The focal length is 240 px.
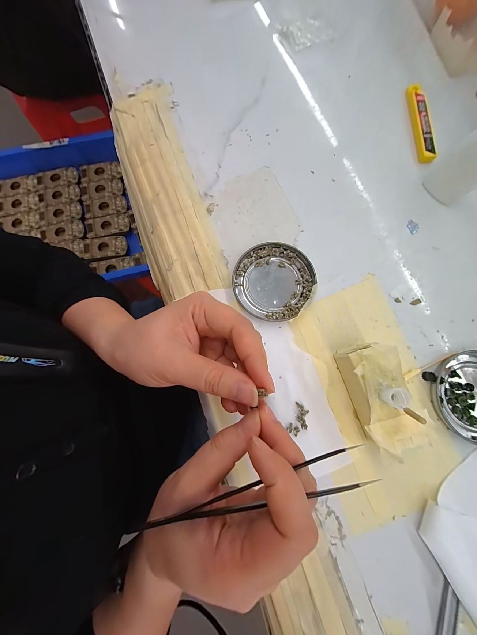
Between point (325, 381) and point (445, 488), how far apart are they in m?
0.13

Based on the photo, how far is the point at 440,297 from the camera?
0.23 metres

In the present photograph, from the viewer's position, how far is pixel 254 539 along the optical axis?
0.338 ft

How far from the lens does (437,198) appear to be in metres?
0.26

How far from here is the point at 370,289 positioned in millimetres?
236

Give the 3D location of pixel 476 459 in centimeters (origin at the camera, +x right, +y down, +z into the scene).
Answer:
(20.6, 12.2, 20.3)

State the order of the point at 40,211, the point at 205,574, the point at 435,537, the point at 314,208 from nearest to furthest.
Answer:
the point at 205,574, the point at 435,537, the point at 314,208, the point at 40,211

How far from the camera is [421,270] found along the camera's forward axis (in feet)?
0.78

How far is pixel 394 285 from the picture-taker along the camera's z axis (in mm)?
234

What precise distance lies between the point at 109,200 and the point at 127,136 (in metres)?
0.37

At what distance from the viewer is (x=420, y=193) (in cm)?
25.9

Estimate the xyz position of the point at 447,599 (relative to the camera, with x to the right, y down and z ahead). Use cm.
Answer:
(16.1, 21.7, 18.1)

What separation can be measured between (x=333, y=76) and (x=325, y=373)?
14.39 inches

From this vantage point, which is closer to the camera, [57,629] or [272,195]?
[57,629]

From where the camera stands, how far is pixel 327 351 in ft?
0.73

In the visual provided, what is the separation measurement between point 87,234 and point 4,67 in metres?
0.50

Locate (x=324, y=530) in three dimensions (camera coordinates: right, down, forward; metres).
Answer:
(0.071, 0.175, 0.194)

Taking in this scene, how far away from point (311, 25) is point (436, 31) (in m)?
0.16

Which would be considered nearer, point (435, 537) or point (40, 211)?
point (435, 537)

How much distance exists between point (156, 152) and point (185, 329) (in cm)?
22.9

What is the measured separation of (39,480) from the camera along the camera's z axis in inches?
6.02

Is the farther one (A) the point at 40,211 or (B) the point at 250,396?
(A) the point at 40,211

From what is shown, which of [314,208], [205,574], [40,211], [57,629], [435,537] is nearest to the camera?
[205,574]
